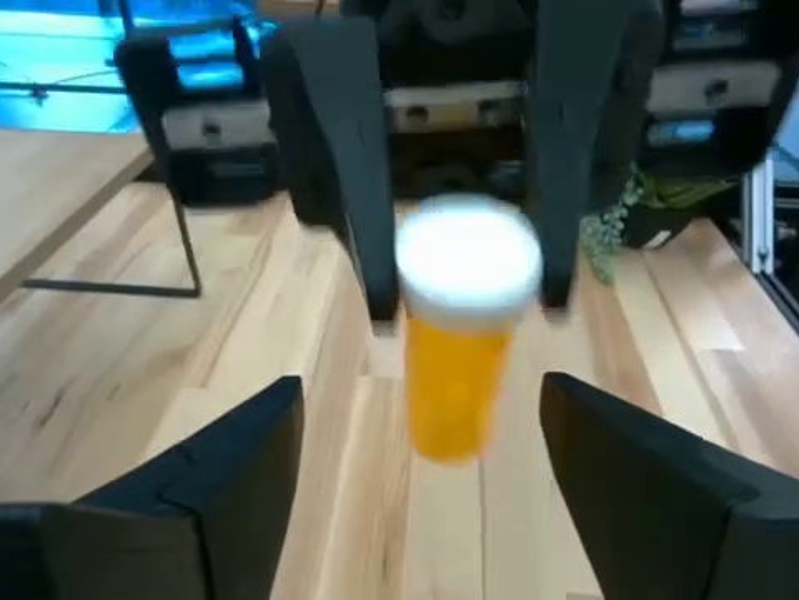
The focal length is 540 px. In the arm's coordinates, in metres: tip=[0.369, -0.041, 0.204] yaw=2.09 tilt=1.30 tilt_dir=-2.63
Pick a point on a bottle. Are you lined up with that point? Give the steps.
Bottle: at (463, 340)
Where the gripper would land if lowered straight down: (421, 399)
Offset right in the image ≈ 0.007 m
Offset up in the image ≈ 0.000 m
Image right, in the arm's axes = (cos(yaw), sin(yaw)) = (cos(2.09), sin(2.09)) = (-0.496, 0.868)
Image up, in the arm's axes = (-sin(yaw), cos(yaw)) = (-0.868, -0.496)
Move = offset right × image right + offset up × image up = 0.007 × (-0.496, 0.868) + 0.000 × (-0.868, -0.496) = (-0.003, 0.006) m
Goal = tip + move = (0.369, -0.041) + (-0.003, 0.006) = (0.366, -0.035) m
Length of the move = √((-0.003)² + 0.006²) = 0.007 m
Lined up (within 0.02 m)? 0.007 < 0.02, so yes
